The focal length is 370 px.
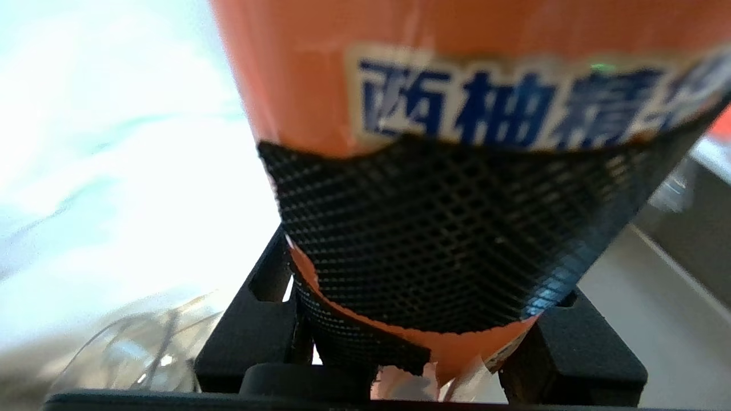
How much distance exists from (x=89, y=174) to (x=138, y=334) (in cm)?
24.4

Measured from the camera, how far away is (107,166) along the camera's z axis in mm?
366

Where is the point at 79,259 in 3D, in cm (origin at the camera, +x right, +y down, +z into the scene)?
(-33.4, 5.6, 42.4)

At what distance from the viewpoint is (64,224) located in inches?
15.30

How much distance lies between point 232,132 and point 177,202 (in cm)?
11.1

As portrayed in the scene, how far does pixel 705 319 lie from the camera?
1.909 feet

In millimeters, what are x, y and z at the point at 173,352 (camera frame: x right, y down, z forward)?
(-268, 196, 507)

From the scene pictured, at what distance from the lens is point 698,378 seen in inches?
21.42

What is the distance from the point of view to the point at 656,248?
666 millimetres

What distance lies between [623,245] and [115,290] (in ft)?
2.726

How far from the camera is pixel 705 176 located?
533mm

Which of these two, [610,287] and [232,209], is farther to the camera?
[610,287]

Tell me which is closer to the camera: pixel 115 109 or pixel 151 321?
pixel 115 109

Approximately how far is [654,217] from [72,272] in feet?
2.910

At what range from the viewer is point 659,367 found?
563 millimetres

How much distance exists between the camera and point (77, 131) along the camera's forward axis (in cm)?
33.5

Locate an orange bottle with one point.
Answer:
(445, 69)

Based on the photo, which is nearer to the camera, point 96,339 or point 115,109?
point 115,109
